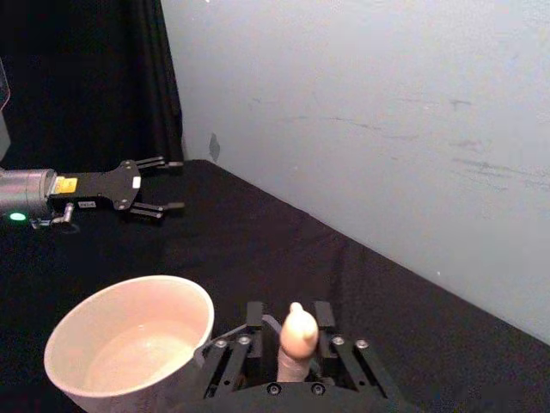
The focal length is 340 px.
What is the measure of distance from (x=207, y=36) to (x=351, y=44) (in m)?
0.43

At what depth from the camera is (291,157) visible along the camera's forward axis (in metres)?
0.62

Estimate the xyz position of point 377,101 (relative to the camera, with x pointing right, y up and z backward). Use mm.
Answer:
(134, 135, -431)

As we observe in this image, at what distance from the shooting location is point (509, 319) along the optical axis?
369 millimetres

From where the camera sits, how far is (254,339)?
13.7cm

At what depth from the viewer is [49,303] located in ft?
1.37

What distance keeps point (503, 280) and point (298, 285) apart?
22.8 cm

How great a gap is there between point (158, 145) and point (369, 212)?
0.73 meters

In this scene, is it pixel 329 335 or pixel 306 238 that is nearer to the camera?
pixel 329 335

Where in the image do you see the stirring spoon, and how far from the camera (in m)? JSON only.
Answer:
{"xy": [296, 340], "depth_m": 0.141}

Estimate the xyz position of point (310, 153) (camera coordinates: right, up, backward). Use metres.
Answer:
(0.063, 0.089, -0.571)

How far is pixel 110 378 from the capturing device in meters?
0.29

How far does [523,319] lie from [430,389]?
0.14 metres

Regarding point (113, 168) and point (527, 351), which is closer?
point (527, 351)

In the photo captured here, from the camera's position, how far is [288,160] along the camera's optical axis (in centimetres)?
62.9

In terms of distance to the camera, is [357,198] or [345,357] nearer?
[345,357]

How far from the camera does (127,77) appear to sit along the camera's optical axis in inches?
36.95

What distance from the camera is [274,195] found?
0.70 m
